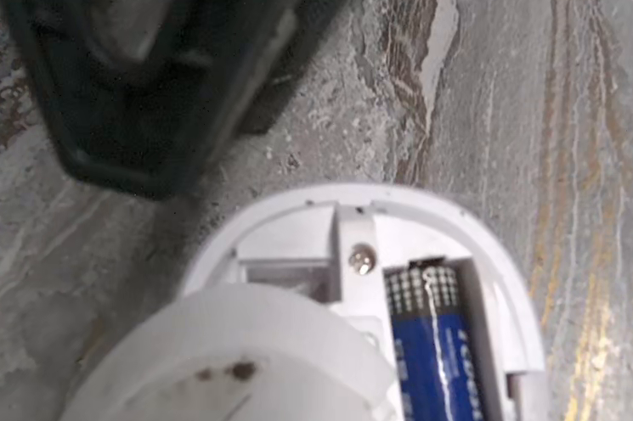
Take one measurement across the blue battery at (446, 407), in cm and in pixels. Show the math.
Real size ≈ 1.2 cm
Edges: (405, 416), (482, 401)
Size in pixels = √((482 - 405)² + (416 - 401)²) = 78 px
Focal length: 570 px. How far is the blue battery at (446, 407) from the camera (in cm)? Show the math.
Depth = focal length × real size / size in pixels = 570 × 1.2 / 78 = 8.8 cm
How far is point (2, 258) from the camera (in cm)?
12.6
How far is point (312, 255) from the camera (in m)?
0.090
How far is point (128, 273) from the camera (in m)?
0.125
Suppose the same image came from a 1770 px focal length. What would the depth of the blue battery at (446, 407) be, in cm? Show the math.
Depth = focal length × real size / size in pixels = 1770 × 1.2 / 78 = 27.2 cm
